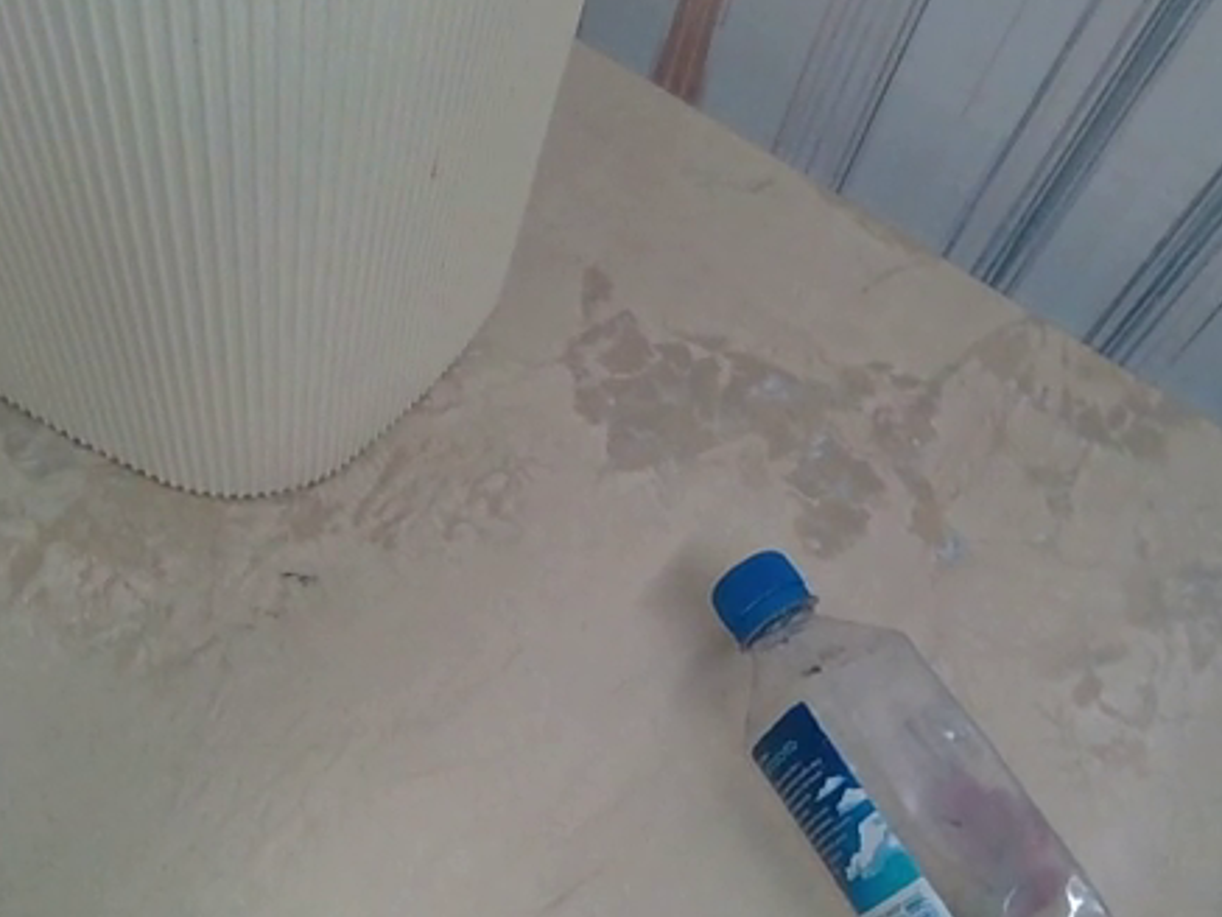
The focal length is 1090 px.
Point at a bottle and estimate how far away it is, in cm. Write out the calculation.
Location: (915, 792)
Endpoints: (806, 837), (976, 724)
Apparent size = sqrt((976 - 806)^2 + (837 - 724)^2) = 204 px
Physical size: about 6.3 cm
Distance = focal length * physical size / apparent size = 1090 * 6.3 / 204 = 33.7 cm
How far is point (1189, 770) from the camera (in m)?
0.41
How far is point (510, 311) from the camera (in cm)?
46.9
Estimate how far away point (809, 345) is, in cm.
50.0
